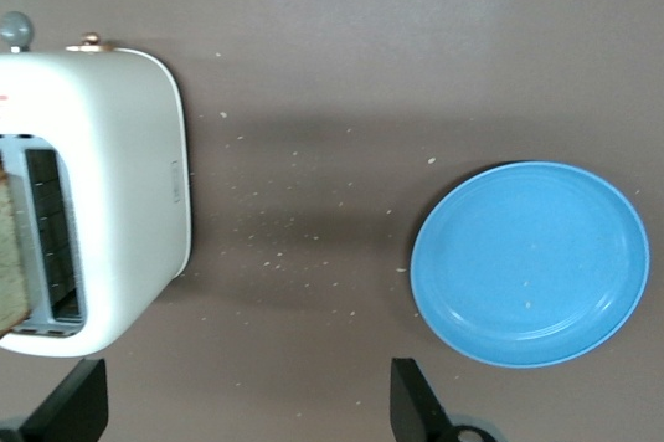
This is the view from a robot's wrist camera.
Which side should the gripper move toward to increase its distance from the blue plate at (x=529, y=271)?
left
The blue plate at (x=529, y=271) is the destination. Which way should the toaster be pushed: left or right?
right
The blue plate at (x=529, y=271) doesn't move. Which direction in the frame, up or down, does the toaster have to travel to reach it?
down
